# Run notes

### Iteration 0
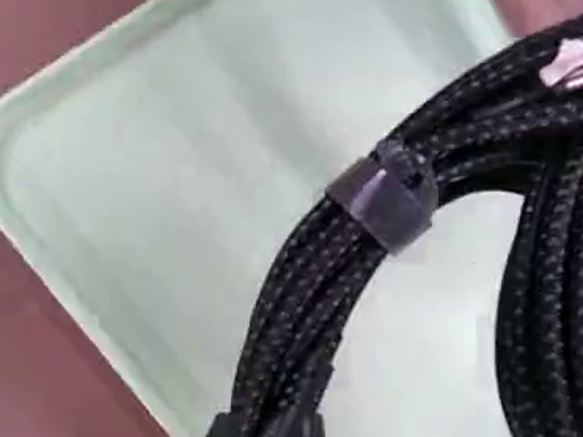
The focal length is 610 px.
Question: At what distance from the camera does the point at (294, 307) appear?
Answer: roughly 12.6 cm


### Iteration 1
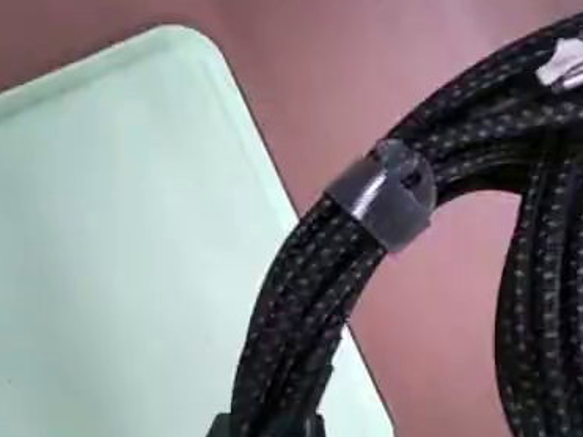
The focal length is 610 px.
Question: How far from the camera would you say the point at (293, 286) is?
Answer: roughly 12.6 cm

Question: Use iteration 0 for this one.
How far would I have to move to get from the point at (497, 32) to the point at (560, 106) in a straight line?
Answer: roughly 23.3 cm


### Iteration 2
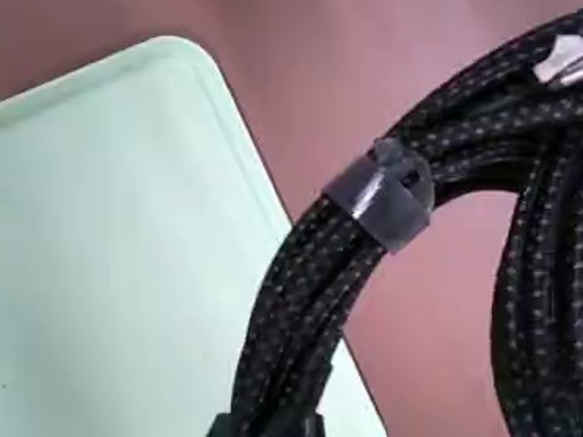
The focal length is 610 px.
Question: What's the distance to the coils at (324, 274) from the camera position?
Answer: roughly 12.1 cm

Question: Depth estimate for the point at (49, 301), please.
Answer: roughly 39.0 cm

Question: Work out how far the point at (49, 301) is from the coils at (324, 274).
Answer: roughly 31.7 cm

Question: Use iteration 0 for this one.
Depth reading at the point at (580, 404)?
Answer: roughly 11.5 cm

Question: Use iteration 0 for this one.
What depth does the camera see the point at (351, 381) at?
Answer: roughly 34.2 cm

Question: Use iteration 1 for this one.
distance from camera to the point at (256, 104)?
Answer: roughly 42.7 cm

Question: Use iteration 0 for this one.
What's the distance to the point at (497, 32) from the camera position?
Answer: roughly 32.7 cm

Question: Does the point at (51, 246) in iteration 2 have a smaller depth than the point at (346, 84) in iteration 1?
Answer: yes

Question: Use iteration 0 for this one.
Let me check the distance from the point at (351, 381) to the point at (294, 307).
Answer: roughly 23.1 cm

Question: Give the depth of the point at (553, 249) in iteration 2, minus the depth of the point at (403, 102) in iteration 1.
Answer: -35.5 cm

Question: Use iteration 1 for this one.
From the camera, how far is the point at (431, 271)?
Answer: roughly 49.3 cm

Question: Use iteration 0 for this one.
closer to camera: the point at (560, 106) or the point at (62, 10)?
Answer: the point at (560, 106)

